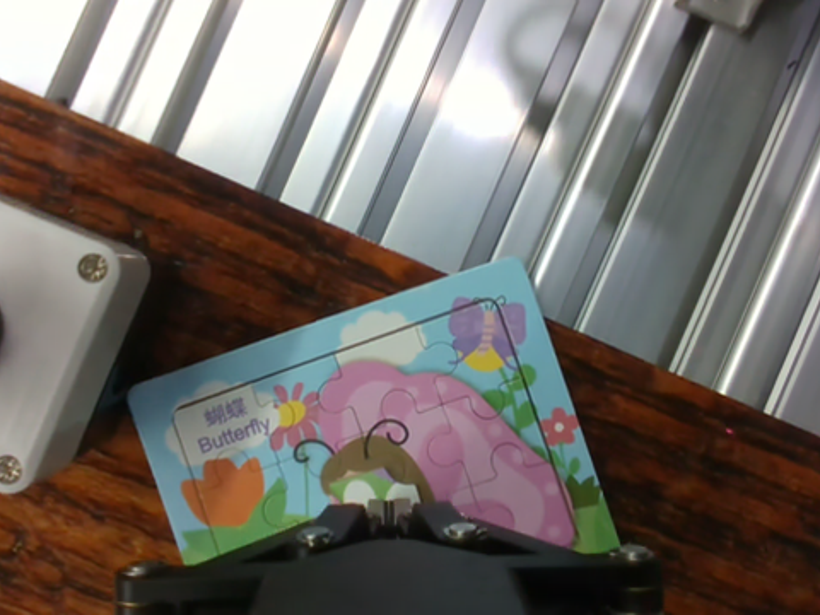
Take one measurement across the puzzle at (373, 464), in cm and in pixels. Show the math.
Real span ≈ 14.7 cm
Opposite edges: (174, 531), (569, 399)
Apparent span = √((569 - 174)² + (531 - 399)²) = 416 px
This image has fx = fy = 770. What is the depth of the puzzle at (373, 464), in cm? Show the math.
Depth = focal length · real span / apparent span = 770 · 14.7 / 416 = 27.2 cm
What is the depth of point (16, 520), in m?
0.27
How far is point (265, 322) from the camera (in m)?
0.28
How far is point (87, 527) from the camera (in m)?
0.27
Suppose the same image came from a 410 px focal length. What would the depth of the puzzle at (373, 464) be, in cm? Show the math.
Depth = focal length · real span / apparent span = 410 · 14.7 / 416 = 14.5 cm
